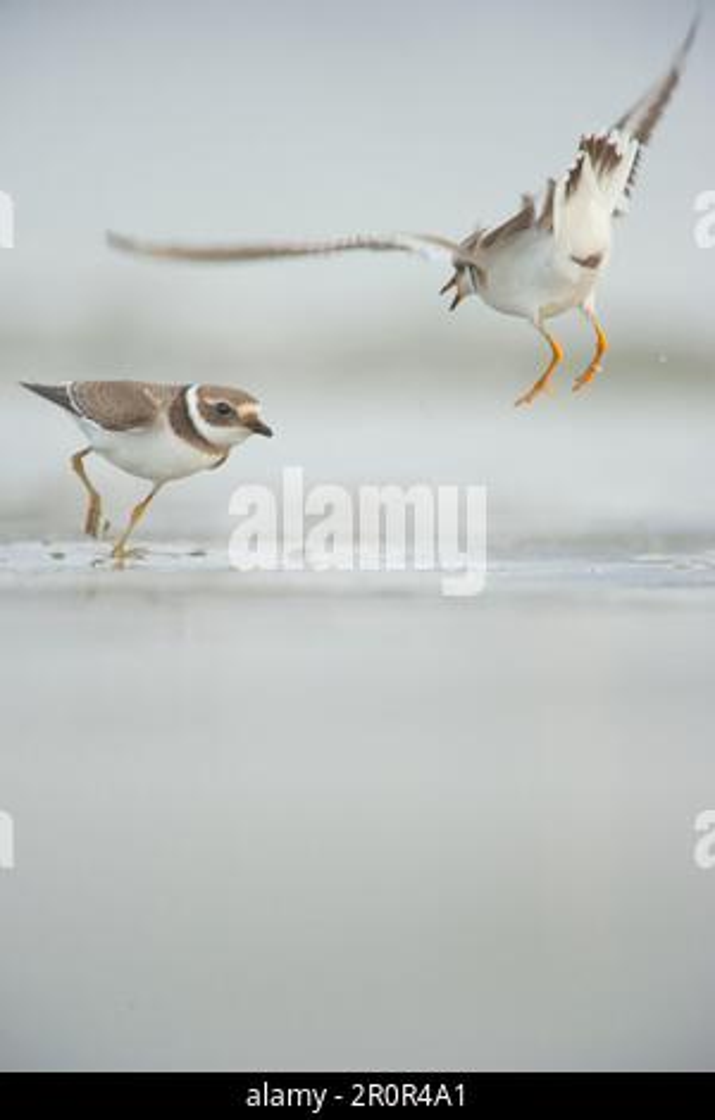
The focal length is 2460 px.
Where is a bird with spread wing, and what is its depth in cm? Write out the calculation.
Pixel: (513, 249)
Edge pixels: (113, 244), (623, 210)
Size in the image = √((623 - 113)² + (244 - 210)²) = 511 px
Actual size ≈ 30.0 cm
Distance = focal length × actual size / size in the image = 2460 × 30.0 / 511 = 144.4 cm
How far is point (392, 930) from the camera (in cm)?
121.5
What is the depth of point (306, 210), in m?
1.496
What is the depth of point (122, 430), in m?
1.413
